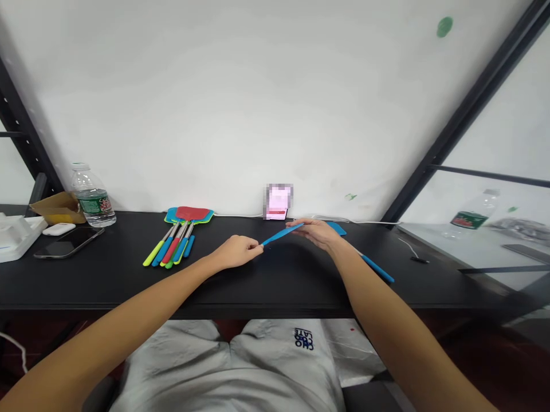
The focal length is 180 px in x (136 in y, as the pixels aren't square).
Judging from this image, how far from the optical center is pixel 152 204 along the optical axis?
1.889ft

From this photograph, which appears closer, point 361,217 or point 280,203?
point 280,203

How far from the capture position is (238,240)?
0.378 meters

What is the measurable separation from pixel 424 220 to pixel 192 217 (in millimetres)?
956

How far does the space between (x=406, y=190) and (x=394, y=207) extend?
88 millimetres

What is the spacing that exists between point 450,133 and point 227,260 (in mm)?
754

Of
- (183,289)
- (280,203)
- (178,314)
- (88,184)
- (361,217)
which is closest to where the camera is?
(183,289)

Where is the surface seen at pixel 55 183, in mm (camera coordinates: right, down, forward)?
(-666, -90, 460)

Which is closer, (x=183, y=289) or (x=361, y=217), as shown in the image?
(x=183, y=289)

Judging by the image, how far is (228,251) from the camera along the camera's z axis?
1.142 ft

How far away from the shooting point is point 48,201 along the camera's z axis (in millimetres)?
428

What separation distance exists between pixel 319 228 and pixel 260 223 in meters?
0.282

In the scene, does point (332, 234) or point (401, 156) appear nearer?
point (332, 234)

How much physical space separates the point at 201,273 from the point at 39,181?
0.610 m

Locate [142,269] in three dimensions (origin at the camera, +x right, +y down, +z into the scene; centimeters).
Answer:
(-27.3, 17.3, 33.7)

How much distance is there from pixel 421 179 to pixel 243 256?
670mm

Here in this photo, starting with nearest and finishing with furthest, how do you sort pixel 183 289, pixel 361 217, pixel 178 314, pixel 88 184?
pixel 183 289
pixel 178 314
pixel 88 184
pixel 361 217

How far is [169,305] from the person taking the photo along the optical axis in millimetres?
247

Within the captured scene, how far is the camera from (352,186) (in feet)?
2.262

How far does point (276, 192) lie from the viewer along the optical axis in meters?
0.609

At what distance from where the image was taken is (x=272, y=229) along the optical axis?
0.674m

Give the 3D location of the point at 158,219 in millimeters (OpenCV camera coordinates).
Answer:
(-368, 55, 527)

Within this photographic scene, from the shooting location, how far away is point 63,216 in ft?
1.377
